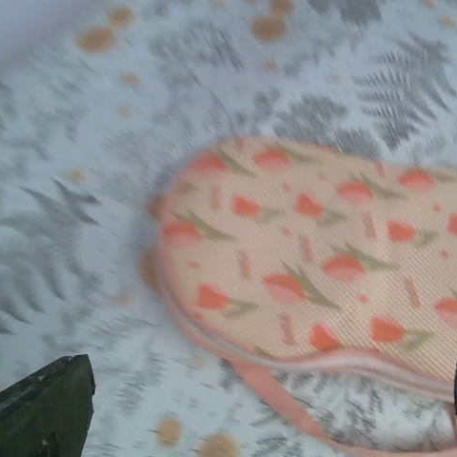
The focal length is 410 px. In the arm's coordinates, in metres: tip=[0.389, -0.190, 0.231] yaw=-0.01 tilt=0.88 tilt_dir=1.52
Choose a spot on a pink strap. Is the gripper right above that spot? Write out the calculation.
Pink strap: at (255, 375)
Spot straight below the gripper: (261, 406)
Gap right in the image: about -0.004 m
Gap up in the image: about 0.021 m
Image right, in the arm's axes = (cos(yaw), sin(yaw)) = (cos(-0.01), sin(-0.01)) = (1.000, -0.010)
Image up, in the arm's axes = (-sin(yaw), cos(yaw)) = (0.010, 1.000)
Move = gap right * image right + gap up * image up = -0.004 * (1.000, -0.010) + 0.021 * (0.010, 1.000) = (-0.004, 0.021) m
Goal = tip + move = (0.389, -0.190) + (-0.004, 0.021) = (0.385, -0.169) m
Distance to move = sqrt((-0.004)^2 + 0.021^2) = 0.021 m
Lined up (within 0.02 m)? 0.021 >= 0.02, so no
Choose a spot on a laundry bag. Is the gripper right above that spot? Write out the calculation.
Laundry bag: at (353, 264)
Spot straight below the gripper: (261, 406)
Gap right in the image: about 0.068 m
Gap up in the image: about 0.095 m
Image right, in the arm's axes = (cos(yaw), sin(yaw)) = (cos(-0.01), sin(-0.01)) = (1.000, -0.010)
Image up, in the arm's axes = (-sin(yaw), cos(yaw)) = (0.010, 1.000)
Move = gap right * image right + gap up * image up = 0.068 * (1.000, -0.010) + 0.095 * (0.010, 1.000) = (0.069, 0.094) m
Goal = tip + move = (0.389, -0.190) + (0.069, 0.094) = (0.458, -0.096) m
Distance to move = sqrt(0.069^2 + 0.094^2) = 0.117 m
Lined up (within 0.02 m)? 0.117 >= 0.02, so no
